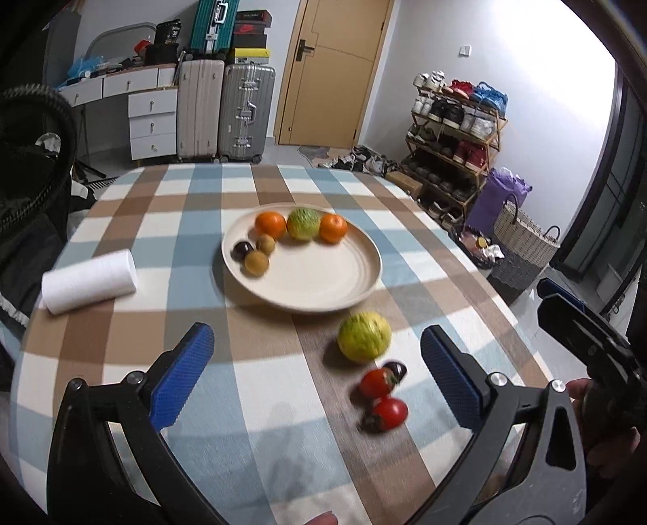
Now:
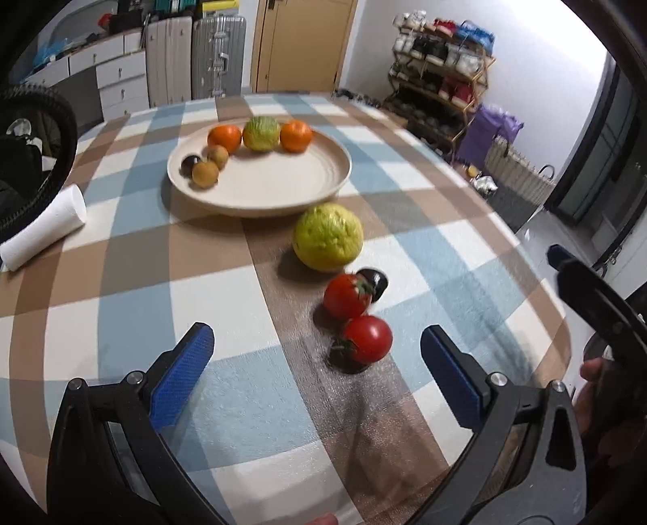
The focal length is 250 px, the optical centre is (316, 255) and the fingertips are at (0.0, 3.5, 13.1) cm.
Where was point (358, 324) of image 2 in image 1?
[384, 403]
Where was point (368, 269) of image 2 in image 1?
[393, 361]
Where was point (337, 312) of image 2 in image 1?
[369, 394]
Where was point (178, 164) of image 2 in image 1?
[230, 248]
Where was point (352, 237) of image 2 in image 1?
[384, 339]
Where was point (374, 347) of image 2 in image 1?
[394, 419]
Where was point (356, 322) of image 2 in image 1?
[383, 402]
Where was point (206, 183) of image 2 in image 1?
[257, 272]
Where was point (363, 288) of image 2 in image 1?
[391, 380]
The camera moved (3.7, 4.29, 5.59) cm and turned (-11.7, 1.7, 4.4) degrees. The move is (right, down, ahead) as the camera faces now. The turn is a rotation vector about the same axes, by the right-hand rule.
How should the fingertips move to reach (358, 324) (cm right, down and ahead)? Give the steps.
Match in image 1: (384, 403)
Lens distortion: too large to triangulate
Depth by eye: about 15.3 cm
Right of the camera: about 2.7 cm
Down from the camera: about 4.4 cm
From the fingertips = (right, down, depth) - fingertips = (2.7, 4.4, 15.3) - (0.0, 3.5, 13.1) = (2.7, 0.9, 2.2) cm
Would closing now pinch that exact spot? no
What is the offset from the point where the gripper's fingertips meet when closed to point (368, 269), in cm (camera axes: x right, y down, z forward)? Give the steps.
Match in image 1: (393, 361)
Lens distortion: too large to triangulate
Depth by eye: about 19.0 cm
Right of the camera = (x - centre x) * depth / focal length = (368 - 316) * 19.0 / 250 = 4.0 cm
Down from the camera = (y - centre y) * depth / focal length = (269 - 255) * 19.0 / 250 = 1.1 cm
From the fingertips = (right, down, depth) - fingertips = (4.0, 1.1, 19.0) - (0.0, 3.5, 13.1) = (4.0, -2.4, 5.9) cm
Would closing now pinch that exact spot? no
